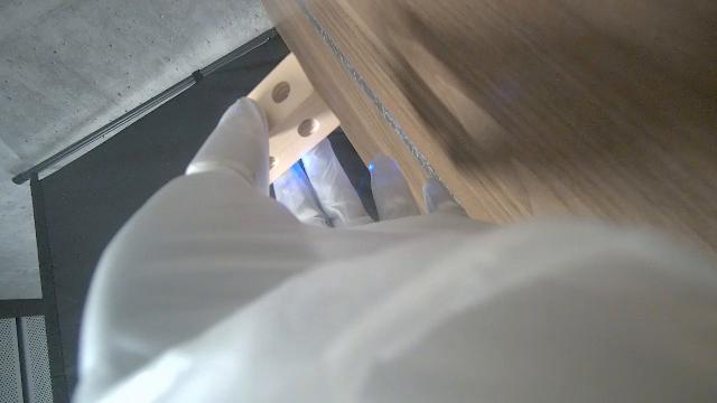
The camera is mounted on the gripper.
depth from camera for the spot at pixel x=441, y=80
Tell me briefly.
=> 166 mm.
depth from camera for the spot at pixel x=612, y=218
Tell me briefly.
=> 110 mm.
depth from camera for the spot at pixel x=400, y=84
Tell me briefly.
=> 221 mm.
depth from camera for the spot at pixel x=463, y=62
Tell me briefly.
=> 141 mm.
